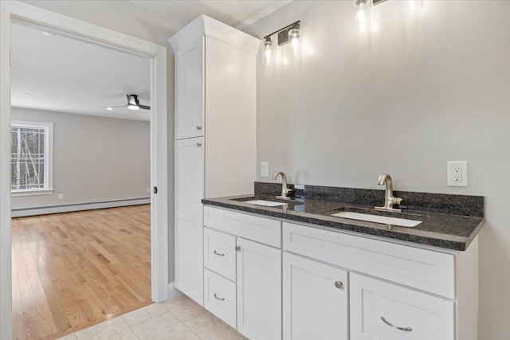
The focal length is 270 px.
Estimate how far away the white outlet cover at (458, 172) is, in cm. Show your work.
Edge pixels: (457, 161), (457, 186)
True size: about 12.5 cm
Apparent size = 186 - 161 = 25 px
Depth = focal length * true size / apparent size = 270 * 12.5 / 25 = 135.0 cm
